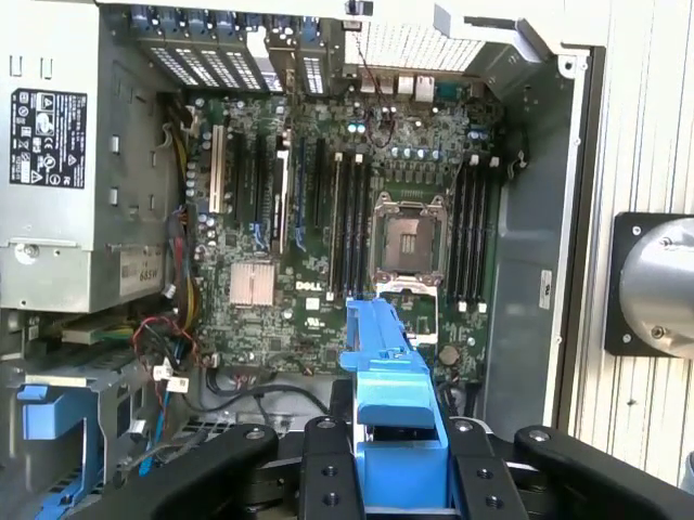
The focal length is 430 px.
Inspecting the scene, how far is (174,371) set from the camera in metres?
0.400

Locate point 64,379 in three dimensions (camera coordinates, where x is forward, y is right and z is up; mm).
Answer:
(313, -207, -84)

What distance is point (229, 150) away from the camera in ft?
1.426

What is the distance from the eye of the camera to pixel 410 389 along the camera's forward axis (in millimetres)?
110

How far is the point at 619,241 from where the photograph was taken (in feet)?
1.550

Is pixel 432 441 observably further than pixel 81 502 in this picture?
No

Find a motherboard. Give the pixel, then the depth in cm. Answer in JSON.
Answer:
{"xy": [358, 217], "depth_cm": 44.2}

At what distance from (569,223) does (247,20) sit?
0.269 metres

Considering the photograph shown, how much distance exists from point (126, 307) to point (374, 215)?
0.258 meters

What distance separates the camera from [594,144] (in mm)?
298

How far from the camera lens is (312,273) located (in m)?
0.448

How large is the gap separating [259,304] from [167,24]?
260mm

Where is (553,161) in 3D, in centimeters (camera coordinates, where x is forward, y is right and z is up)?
(33.3, 16.2, 8.2)

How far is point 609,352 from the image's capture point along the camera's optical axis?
1.588 ft

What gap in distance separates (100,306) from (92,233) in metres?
0.056

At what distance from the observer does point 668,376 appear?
49.3cm

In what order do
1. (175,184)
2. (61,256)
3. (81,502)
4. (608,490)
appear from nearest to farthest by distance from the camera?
(608,490) < (61,256) < (81,502) < (175,184)

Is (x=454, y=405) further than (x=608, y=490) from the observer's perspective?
Yes
